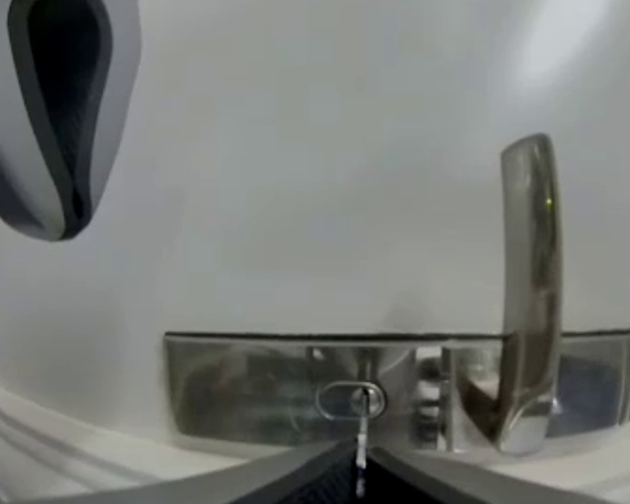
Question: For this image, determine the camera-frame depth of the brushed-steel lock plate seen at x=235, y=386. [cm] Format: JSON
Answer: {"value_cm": 15.3}

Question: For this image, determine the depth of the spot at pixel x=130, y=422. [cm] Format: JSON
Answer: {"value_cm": 17.3}

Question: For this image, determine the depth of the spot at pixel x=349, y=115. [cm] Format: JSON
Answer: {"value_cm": 17.7}

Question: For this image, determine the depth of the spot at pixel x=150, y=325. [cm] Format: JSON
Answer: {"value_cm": 18.3}

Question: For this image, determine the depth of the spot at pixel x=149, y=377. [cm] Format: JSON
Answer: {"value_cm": 17.7}

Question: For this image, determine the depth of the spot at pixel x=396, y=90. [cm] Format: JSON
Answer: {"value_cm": 17.4}

